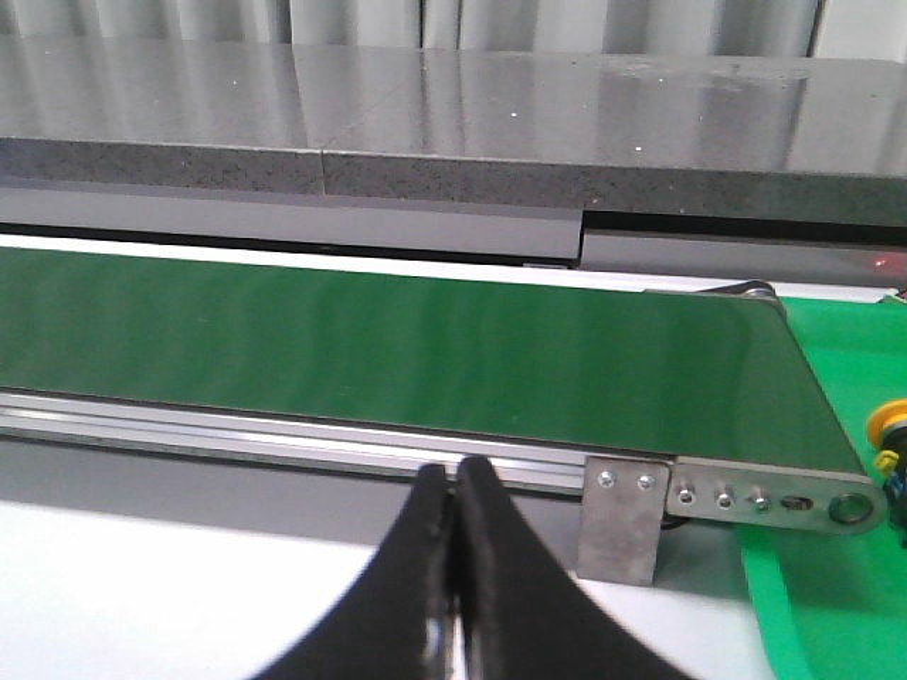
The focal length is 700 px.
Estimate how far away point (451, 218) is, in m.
0.61
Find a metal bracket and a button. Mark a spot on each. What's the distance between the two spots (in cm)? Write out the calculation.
Metal bracket: at (625, 517), depth ≈ 29.8 cm
Button: at (889, 425), depth ≈ 37.3 cm
Offset in the image plane ≈ 16.1 cm
Depth offset = 37.3 - 29.8 = 7.5 cm
Total distance = √(offset in the image plane² + depth offset²) = √(16.1² + 7.5²) = 17.8 cm
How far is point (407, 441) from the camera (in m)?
0.30
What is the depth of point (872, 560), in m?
0.32
